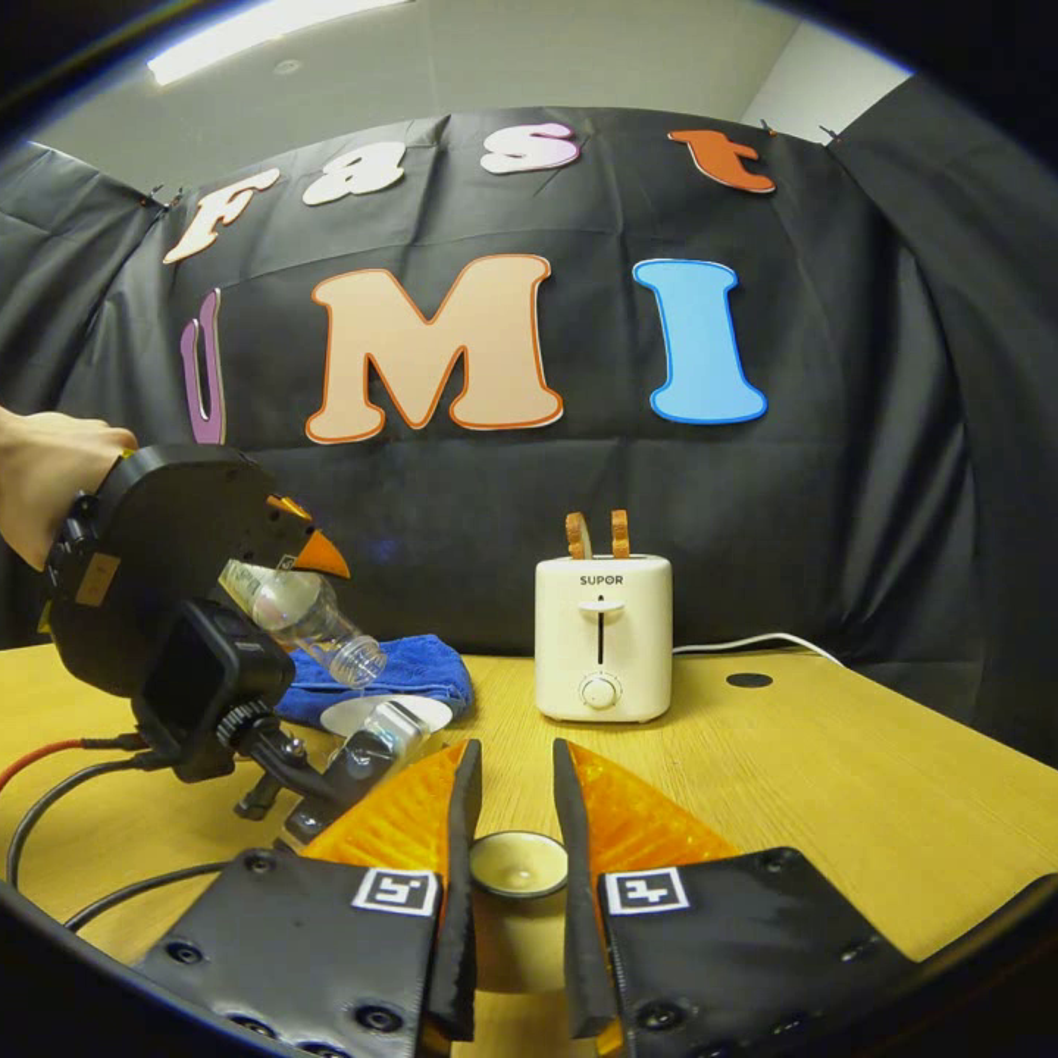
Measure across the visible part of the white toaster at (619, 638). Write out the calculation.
Physical size ≈ 12.6 cm
Edge pixels: (535, 638), (670, 638)
Size in pixels = 670 - 535 = 135 px
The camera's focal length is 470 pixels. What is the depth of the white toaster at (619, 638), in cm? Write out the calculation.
Depth = focal length · physical size / size in pixels = 470 · 12.6 / 135 = 43.9 cm
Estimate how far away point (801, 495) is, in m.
0.576
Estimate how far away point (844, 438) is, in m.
0.555
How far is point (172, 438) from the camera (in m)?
0.724
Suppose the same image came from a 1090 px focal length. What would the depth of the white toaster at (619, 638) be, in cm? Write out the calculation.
Depth = focal length · physical size / size in pixels = 1090 · 12.6 / 135 = 101.7 cm
